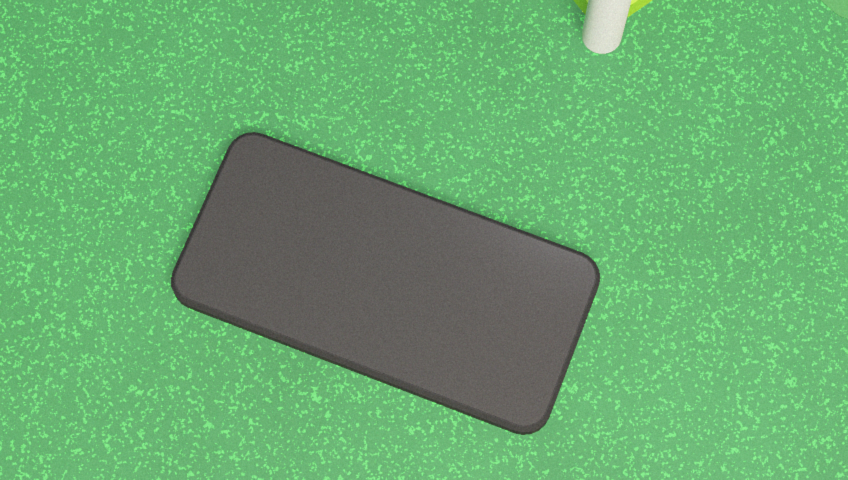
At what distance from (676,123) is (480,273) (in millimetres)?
95

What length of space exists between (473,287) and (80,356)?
0.14 m

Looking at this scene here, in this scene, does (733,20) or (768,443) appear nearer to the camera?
(768,443)

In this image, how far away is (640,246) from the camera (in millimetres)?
672

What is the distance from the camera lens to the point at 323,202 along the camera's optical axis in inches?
26.30

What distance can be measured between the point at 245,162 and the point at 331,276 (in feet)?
0.18

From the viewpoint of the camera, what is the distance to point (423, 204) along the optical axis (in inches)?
26.29

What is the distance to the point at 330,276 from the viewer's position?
0.66m

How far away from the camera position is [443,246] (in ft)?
2.18

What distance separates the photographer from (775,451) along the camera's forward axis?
0.65 m

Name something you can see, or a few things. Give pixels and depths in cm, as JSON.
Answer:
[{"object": "phone", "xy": [387, 282], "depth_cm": 65.9}]

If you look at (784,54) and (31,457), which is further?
(784,54)

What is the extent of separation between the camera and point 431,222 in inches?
26.22

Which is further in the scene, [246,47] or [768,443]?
[246,47]

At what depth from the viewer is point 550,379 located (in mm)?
649

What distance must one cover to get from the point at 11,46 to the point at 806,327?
31.1 centimetres

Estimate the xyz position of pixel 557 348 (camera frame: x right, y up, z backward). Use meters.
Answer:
(0.047, -0.038, -0.652)

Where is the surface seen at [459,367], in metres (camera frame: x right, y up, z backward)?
(0.012, -0.045, -0.650)
